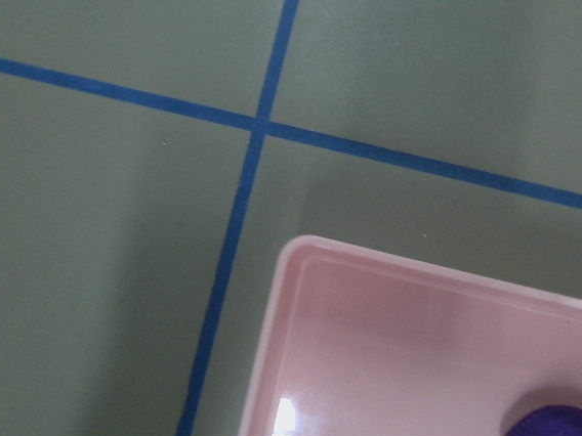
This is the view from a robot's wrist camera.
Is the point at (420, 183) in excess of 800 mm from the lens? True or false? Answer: False
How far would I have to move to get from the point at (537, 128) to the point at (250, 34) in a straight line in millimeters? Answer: 209 mm
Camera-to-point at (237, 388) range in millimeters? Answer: 319 mm
